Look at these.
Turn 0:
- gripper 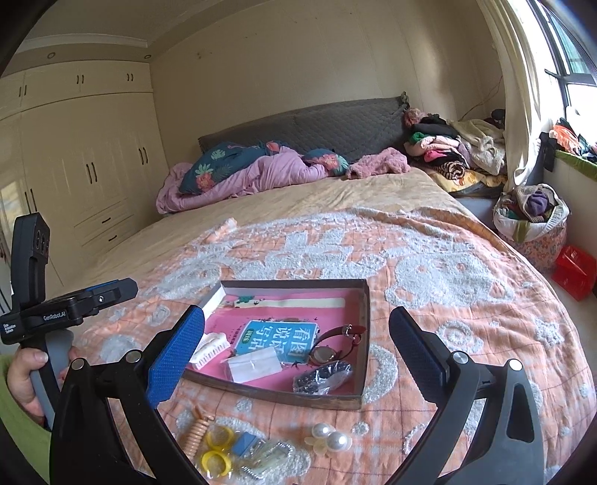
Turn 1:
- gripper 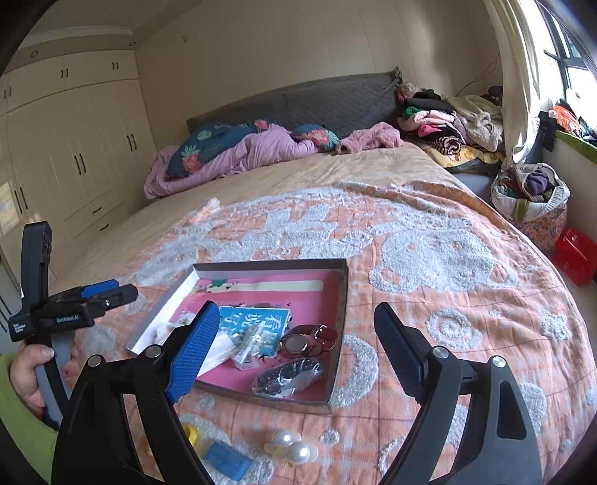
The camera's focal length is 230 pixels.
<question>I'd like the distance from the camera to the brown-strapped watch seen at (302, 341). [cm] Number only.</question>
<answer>26</answer>
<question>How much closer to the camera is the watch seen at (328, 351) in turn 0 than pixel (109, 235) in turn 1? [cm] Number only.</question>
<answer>77</answer>
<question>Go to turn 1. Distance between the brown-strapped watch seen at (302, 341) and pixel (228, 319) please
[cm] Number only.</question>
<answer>13</answer>
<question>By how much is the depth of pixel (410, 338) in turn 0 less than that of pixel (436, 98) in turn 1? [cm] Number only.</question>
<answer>118</answer>
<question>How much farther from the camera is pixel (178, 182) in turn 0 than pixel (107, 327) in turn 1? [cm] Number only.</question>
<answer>124</answer>
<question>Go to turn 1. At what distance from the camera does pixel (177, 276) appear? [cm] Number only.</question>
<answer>46</answer>
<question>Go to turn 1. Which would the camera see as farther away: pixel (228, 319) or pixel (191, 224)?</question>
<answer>pixel (191, 224)</answer>
